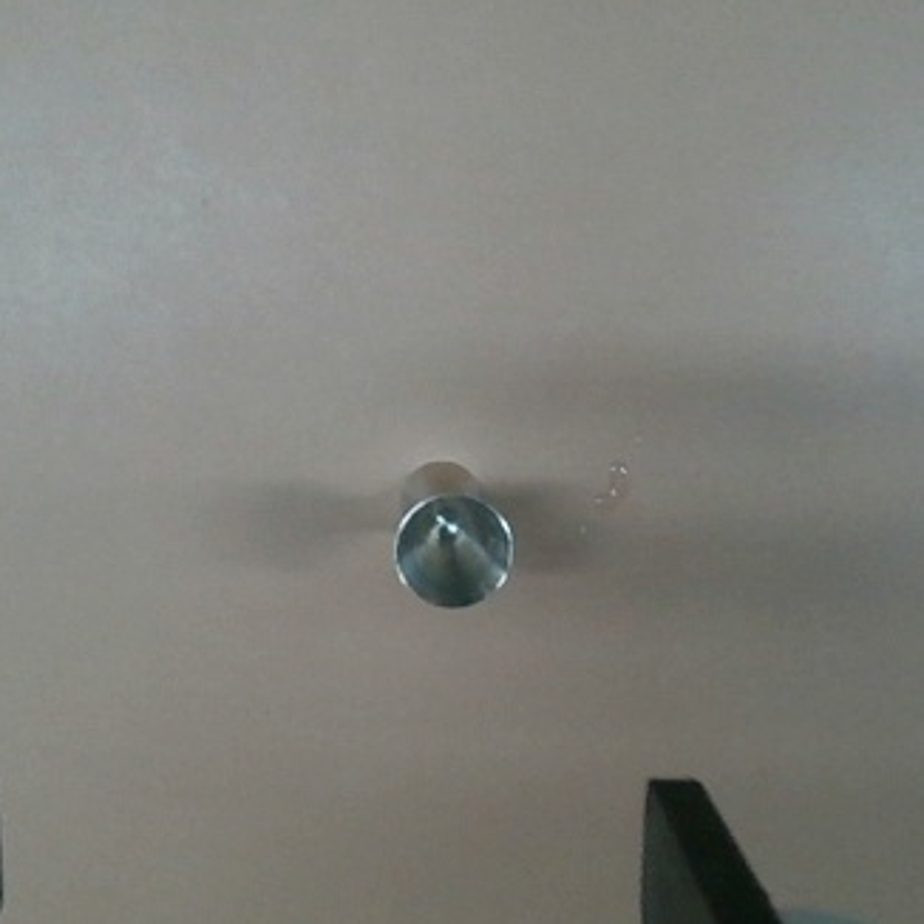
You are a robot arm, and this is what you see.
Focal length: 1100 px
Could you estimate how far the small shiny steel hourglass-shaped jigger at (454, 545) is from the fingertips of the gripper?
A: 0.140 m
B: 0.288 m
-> B
